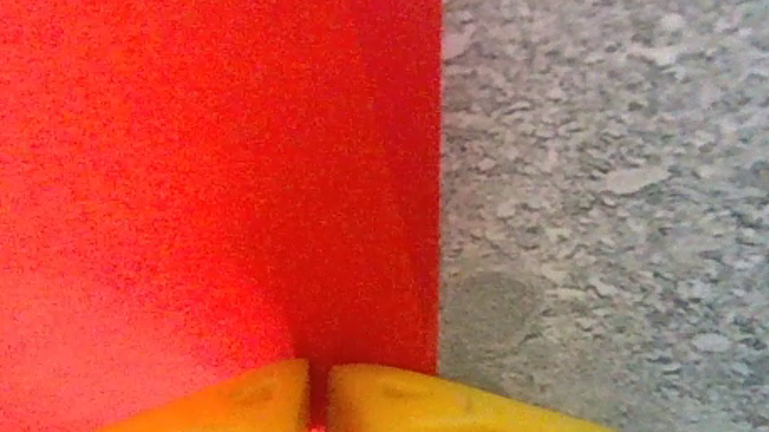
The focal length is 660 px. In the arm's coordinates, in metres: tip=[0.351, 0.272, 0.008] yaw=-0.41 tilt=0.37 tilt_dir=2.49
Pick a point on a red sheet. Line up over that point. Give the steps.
Red sheet: pixel (94, 138)
Going straight down, the gripper lands at: (341, 385)
Error right in the picture ≈ -0.032 m
Error up in the picture ≈ 0.035 m
Picture right, in the arm's axes = (cos(yaw), sin(yaw)) = (cos(-0.41), sin(-0.41)) = (0.917, -0.399)
Picture up, in the arm's axes = (-sin(yaw), cos(yaw)) = (0.399, 0.917)
Move = error right × picture right + error up × picture up = -0.032 × (0.917, -0.399) + 0.035 × (0.399, 0.917) = (-0.015, 0.045) m
New position = tip + move = (0.351, 0.272) + (-0.015, 0.045) = (0.336, 0.317) m
Distance to move = √((-0.015)² + 0.045²) = 0.047 m
Lined up to begin with (within 0.02 m)? 0.047 ≥ 0.02, so no
